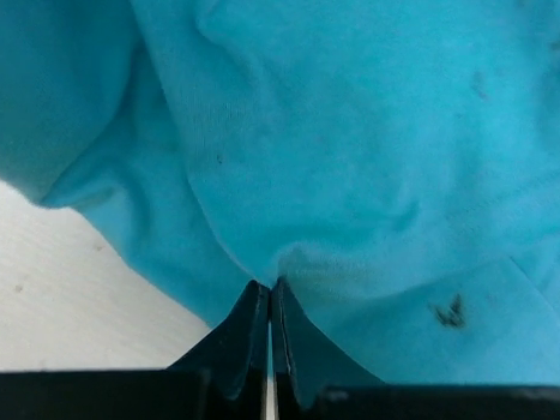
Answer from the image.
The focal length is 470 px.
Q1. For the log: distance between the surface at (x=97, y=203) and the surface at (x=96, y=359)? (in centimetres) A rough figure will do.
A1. 6

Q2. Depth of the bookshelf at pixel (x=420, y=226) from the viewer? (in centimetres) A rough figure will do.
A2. No bookshelf in view.

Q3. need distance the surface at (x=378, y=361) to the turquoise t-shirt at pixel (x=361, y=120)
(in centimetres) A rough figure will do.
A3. 8

